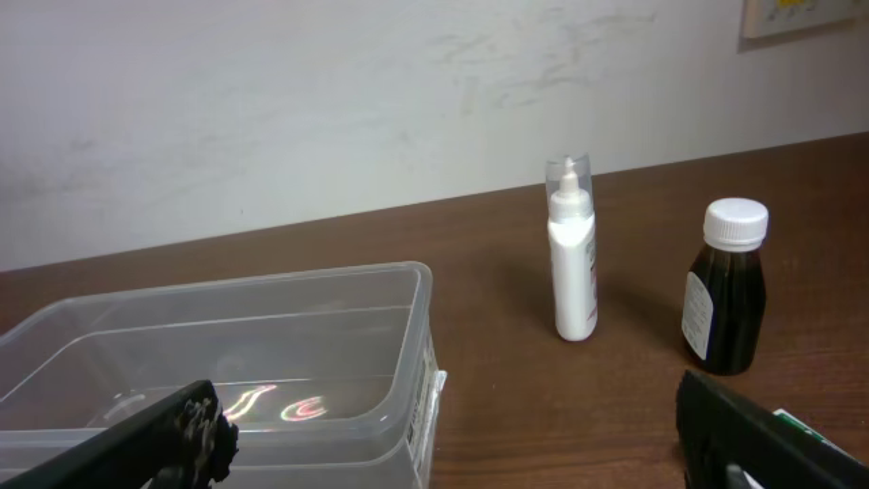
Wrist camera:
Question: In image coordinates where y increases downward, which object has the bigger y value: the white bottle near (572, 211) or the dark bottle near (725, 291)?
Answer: The dark bottle

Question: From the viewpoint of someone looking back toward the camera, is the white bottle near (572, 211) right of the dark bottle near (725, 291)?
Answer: Yes

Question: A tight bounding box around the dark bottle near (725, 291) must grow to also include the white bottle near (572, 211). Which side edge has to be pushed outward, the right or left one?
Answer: Left

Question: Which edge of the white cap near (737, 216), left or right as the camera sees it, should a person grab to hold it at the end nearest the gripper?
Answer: Left

